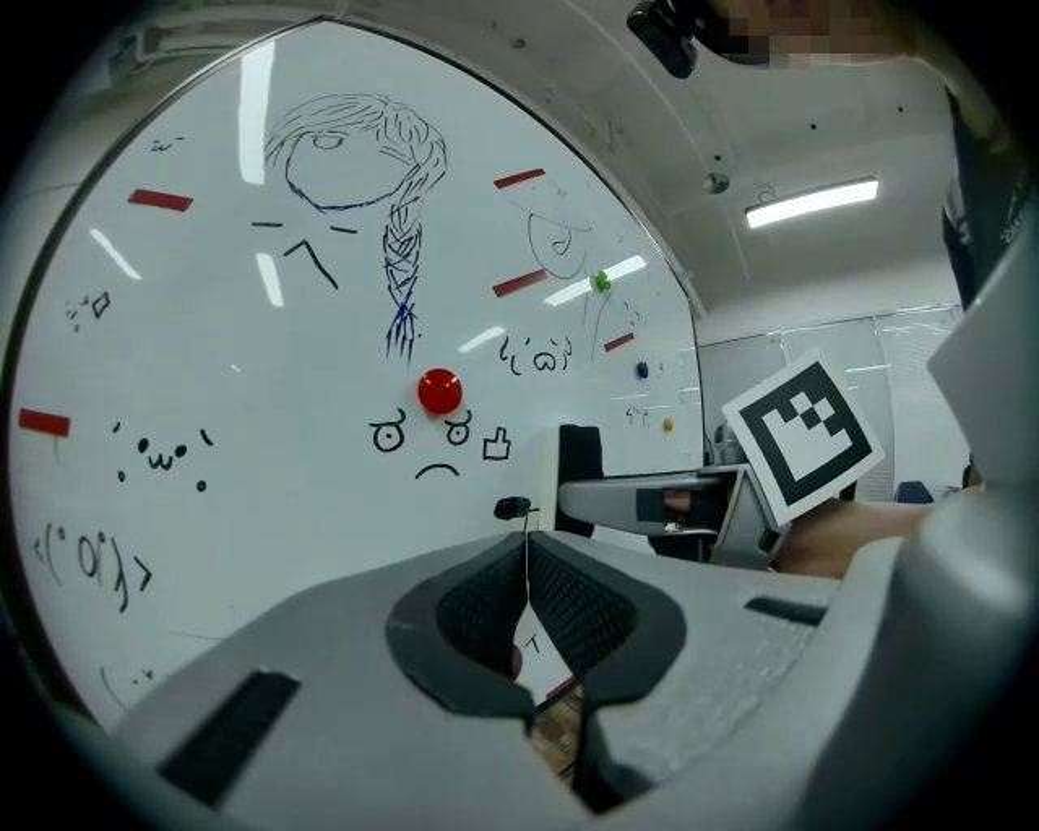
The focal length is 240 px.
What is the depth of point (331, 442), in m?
0.115
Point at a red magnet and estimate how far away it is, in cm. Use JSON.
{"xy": [439, 388], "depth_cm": 14.9}
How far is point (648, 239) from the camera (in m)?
0.521
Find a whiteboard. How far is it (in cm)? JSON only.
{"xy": [336, 218], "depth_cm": 11.3}
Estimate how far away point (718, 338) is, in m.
2.303
